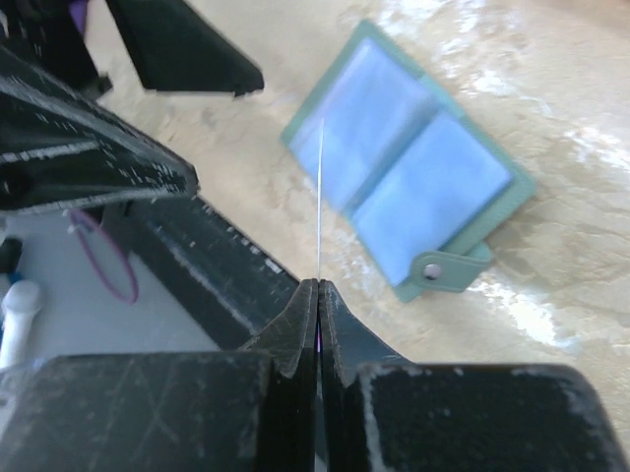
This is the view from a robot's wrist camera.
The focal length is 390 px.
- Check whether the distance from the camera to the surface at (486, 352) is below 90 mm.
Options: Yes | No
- No
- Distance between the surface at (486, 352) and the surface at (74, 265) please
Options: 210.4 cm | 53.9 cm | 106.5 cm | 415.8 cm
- 53.9 cm
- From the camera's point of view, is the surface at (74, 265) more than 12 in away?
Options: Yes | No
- Yes
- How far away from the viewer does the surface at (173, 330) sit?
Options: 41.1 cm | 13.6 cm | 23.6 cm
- 41.1 cm
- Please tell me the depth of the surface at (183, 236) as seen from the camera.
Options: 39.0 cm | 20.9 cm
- 39.0 cm
